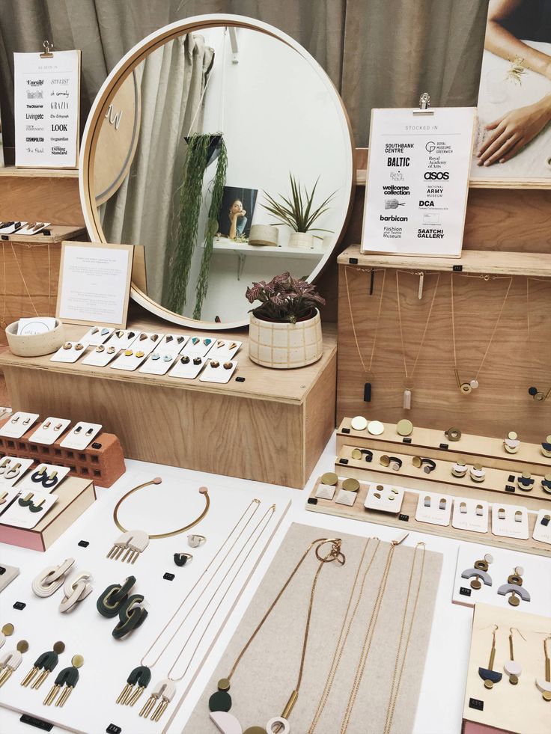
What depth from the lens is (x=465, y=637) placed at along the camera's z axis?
45.1 inches

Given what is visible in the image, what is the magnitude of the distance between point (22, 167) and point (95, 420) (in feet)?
3.12

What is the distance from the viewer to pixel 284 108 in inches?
67.0

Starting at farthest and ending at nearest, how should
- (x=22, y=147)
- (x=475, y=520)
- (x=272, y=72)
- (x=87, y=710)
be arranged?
(x=22, y=147) > (x=272, y=72) > (x=475, y=520) > (x=87, y=710)

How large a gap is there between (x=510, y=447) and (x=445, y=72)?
1.04 metres

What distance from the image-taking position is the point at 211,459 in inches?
65.1

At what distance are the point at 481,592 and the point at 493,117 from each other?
1.18 m

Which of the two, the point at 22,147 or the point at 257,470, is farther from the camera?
the point at 22,147

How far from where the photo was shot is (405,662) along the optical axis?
1092 millimetres

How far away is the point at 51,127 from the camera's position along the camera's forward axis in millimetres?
1984

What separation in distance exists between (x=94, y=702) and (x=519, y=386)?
1223 millimetres

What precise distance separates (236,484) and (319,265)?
664 millimetres

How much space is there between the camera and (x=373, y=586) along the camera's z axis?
126cm

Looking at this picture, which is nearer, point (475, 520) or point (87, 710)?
point (87, 710)

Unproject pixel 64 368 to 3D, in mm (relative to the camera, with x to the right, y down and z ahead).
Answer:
(-587, 4, 1672)

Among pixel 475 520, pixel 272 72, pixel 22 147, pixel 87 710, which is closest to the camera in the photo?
pixel 87 710

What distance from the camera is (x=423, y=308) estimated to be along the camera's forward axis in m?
1.60

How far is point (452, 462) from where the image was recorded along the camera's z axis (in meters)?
1.60

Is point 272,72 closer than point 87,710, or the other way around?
point 87,710

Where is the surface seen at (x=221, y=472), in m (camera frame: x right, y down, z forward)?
(-0.15, 0.29, 1.66)

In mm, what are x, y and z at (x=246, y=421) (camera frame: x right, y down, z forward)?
(-75, 143, 1564)

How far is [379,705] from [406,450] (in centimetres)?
72

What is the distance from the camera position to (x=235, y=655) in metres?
1.12
